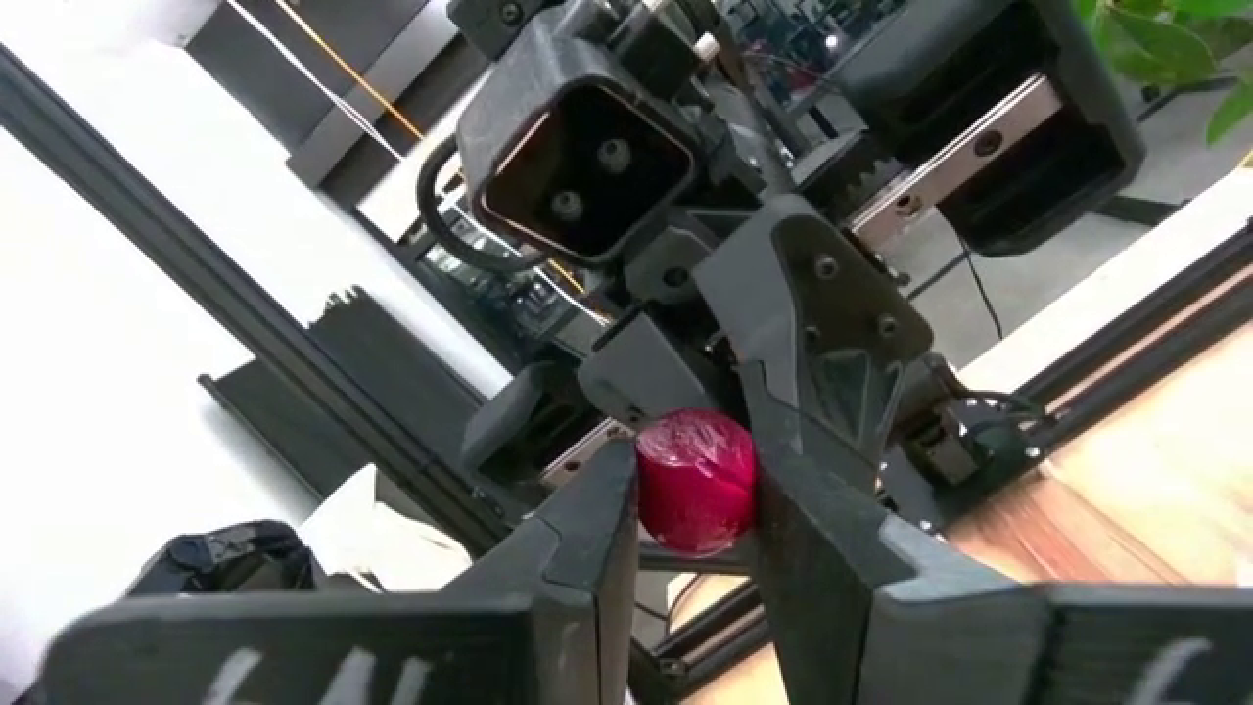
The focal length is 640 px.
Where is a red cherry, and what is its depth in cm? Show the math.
Position in the image: (694, 449)
Endpoints: (695, 410), (695, 555)
Size in pixels = 555 - 410 = 145 px
Real size: about 2.3 cm
Depth = focal length * real size / size in pixels = 640 * 2.3 / 145 = 10.2 cm
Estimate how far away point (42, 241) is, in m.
2.673
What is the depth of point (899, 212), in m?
0.152
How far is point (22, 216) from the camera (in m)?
2.666
